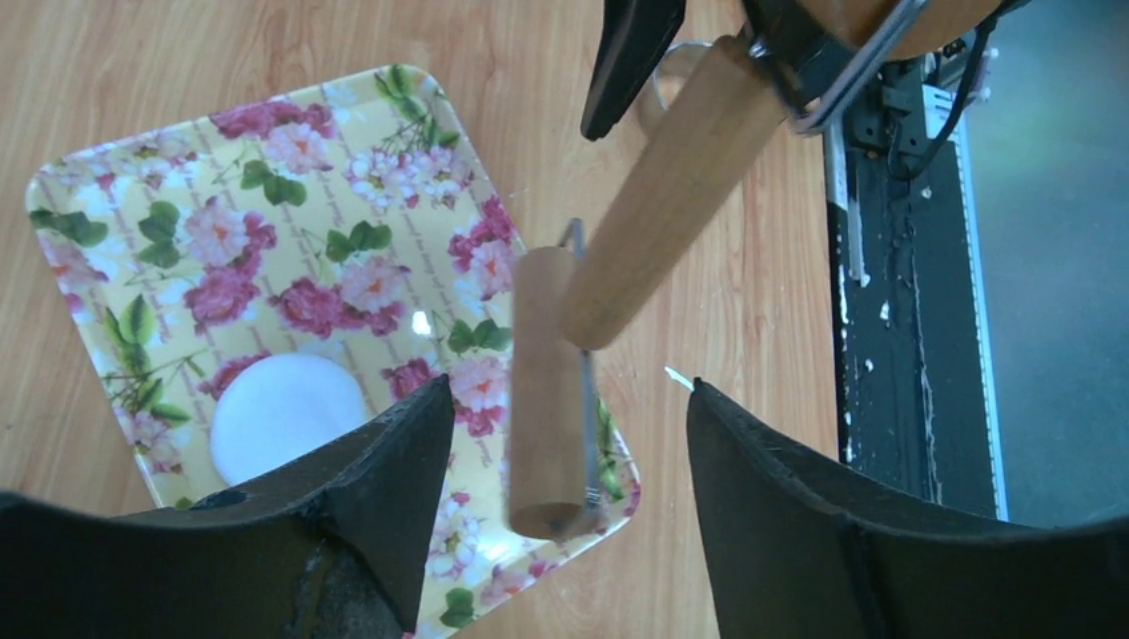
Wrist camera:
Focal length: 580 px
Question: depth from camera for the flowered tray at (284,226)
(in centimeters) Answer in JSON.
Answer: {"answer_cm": 31.3}

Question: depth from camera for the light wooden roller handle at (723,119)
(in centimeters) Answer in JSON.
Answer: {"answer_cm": 10.8}

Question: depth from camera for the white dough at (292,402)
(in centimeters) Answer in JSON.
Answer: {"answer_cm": 27.8}

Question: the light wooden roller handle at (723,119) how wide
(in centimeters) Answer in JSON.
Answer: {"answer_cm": 2.1}

